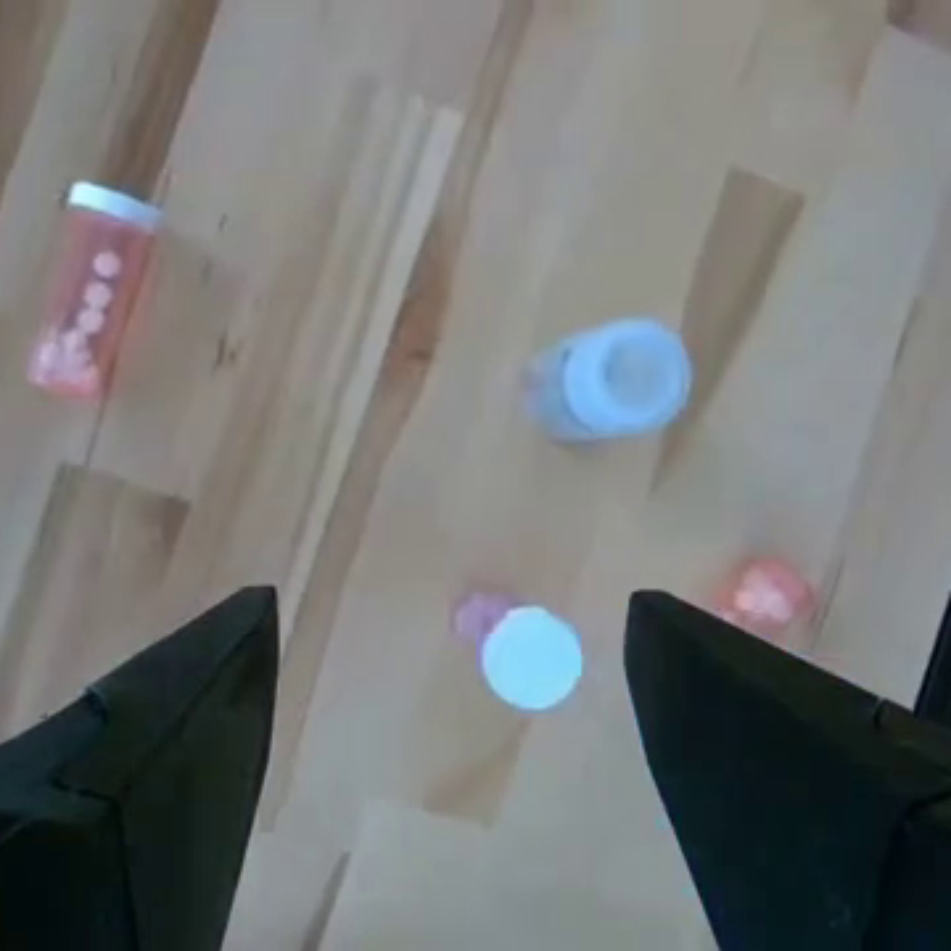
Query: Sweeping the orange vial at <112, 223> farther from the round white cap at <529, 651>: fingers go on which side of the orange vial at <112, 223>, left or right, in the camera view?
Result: Right.
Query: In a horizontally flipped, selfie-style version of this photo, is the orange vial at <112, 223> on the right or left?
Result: Right.
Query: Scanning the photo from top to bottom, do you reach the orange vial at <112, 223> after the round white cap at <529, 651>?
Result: No.
